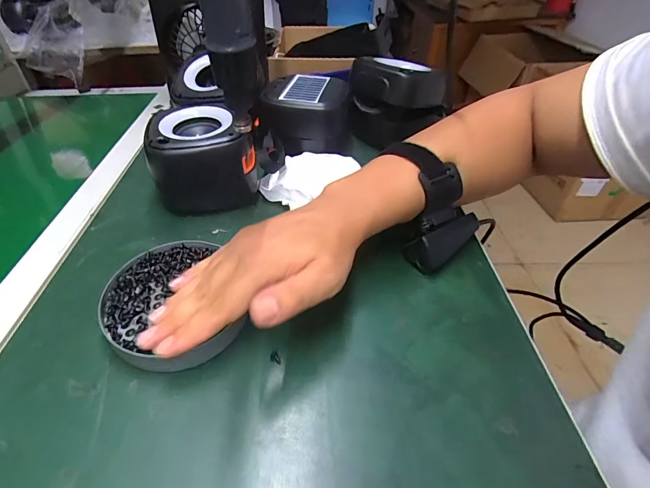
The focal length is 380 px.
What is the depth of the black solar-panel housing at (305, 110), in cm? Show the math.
Edge pixels: (262, 114), (349, 114)
True size ~ 11.1 cm
Size in pixels = 349 - 262 = 87 px
Distance from the camera = focal length * true size / size in pixels = 380 * 11.1 / 87 = 48.5 cm
